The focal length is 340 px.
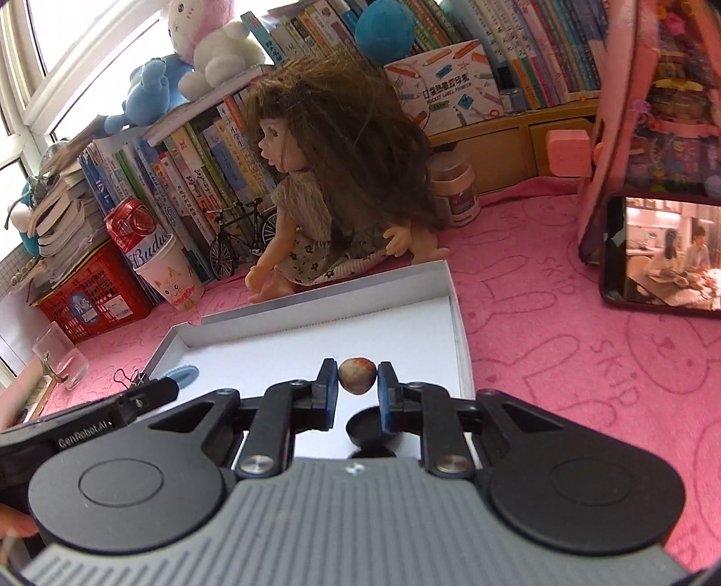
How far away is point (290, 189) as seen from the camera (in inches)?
13.36

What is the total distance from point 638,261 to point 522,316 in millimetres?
97

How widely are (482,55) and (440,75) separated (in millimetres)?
58

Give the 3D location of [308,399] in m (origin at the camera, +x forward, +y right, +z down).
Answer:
(0.097, -0.015, 0.034)

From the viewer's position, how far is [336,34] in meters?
0.337

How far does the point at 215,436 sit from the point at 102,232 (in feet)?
1.801

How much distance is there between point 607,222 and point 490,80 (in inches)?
9.11

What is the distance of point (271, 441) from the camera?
64 millimetres

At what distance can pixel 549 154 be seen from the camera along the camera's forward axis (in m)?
0.232

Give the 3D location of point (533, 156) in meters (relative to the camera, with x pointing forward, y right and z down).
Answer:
(0.338, 0.209, -0.155)

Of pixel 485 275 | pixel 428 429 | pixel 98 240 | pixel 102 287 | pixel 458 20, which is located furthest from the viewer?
pixel 102 287

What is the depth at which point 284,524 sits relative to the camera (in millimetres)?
41

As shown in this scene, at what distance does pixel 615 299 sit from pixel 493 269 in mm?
113

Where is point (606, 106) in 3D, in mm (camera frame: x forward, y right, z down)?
(179, 196, -142)

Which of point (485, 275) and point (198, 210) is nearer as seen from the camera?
point (485, 275)

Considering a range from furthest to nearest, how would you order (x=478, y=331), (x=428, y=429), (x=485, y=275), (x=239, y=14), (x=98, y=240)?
(x=98, y=240) → (x=239, y=14) → (x=485, y=275) → (x=478, y=331) → (x=428, y=429)

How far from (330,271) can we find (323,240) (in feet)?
0.123

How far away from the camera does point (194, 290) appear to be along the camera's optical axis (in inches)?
17.85

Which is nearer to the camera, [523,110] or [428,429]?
[428,429]

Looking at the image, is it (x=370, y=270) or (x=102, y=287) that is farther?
(x=102, y=287)

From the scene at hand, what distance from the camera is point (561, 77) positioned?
302mm

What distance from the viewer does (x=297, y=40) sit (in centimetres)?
34.4

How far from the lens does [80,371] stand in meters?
0.421
